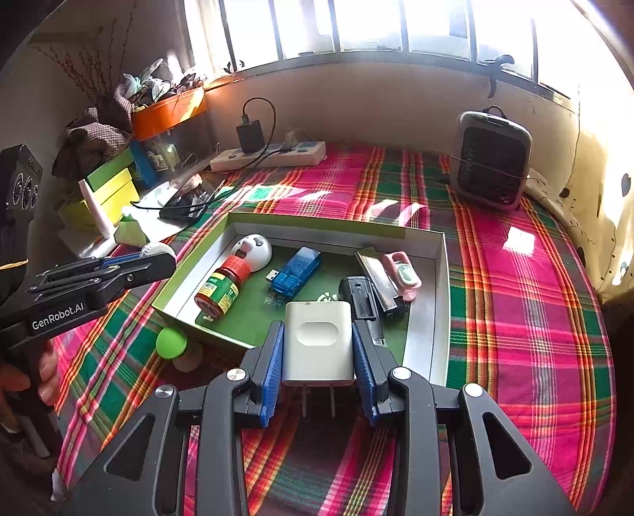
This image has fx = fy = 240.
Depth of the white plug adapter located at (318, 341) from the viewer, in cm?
10.7 cm

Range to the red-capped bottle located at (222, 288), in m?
0.201 m

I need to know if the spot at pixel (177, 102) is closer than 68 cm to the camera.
yes

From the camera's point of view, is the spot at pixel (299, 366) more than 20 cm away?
no

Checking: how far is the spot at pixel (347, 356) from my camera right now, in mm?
103 mm

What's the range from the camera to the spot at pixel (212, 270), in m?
0.258 m

